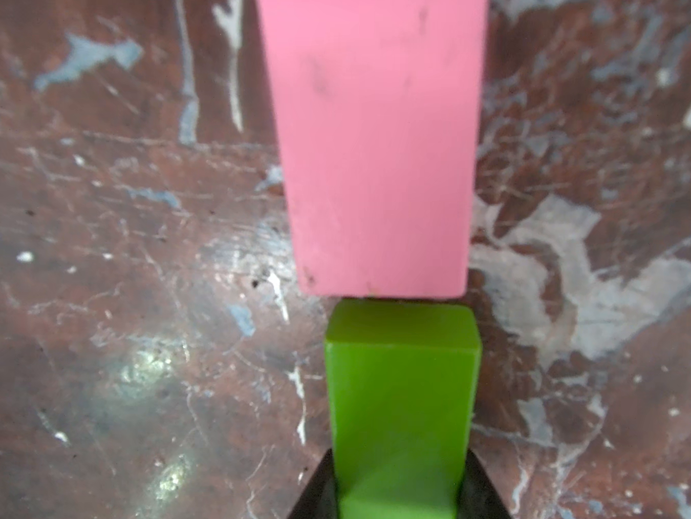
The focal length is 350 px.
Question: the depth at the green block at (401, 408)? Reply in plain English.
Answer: Around 7.1cm.

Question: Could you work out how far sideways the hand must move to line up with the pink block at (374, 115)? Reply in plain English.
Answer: It comes to 0.4cm to the left.

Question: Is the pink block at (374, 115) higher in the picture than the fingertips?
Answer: Yes.

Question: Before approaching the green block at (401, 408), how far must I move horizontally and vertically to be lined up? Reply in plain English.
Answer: That's 0.0cm to the right and 3.2cm up.

